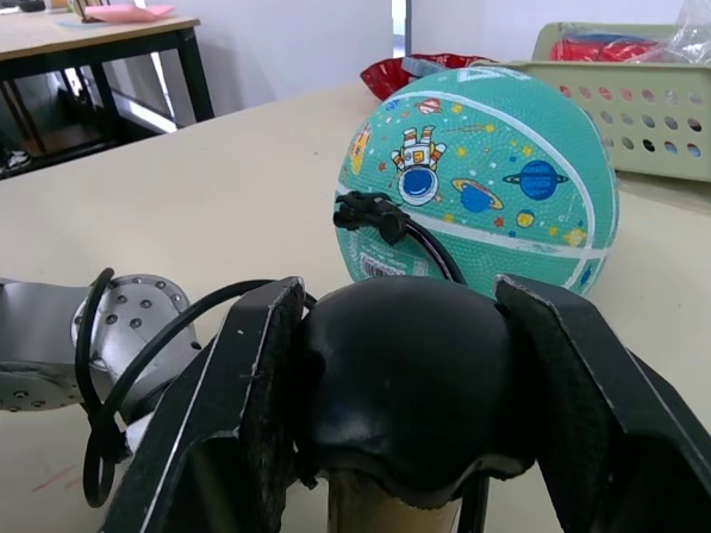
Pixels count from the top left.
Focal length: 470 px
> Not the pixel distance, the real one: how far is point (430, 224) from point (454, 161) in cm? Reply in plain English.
I get 3.0 cm.
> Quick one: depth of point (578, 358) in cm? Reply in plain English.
It's about 6.4 cm away.
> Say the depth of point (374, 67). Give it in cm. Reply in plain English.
Estimated at 73.2 cm.
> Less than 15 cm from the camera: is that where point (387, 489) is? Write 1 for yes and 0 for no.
1
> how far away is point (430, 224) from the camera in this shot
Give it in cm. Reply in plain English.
Estimated at 21.3 cm.
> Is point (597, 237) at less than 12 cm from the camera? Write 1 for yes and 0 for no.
0
